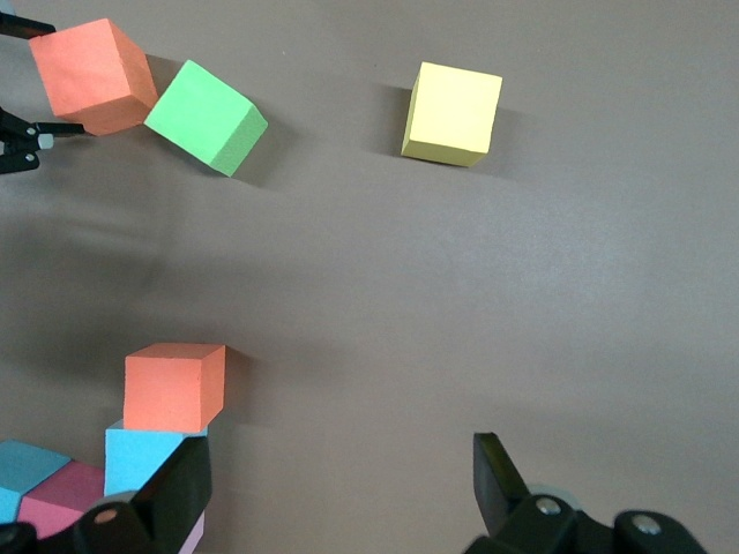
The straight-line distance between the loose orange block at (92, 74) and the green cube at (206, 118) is 9.1cm.
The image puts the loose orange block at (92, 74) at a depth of 33.4cm.
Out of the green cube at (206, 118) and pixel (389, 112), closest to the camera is the green cube at (206, 118).
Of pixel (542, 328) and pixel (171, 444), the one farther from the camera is pixel (542, 328).
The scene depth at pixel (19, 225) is 40.1cm.
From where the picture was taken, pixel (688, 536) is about 9.3cm away.
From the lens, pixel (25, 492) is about 35.5cm away.
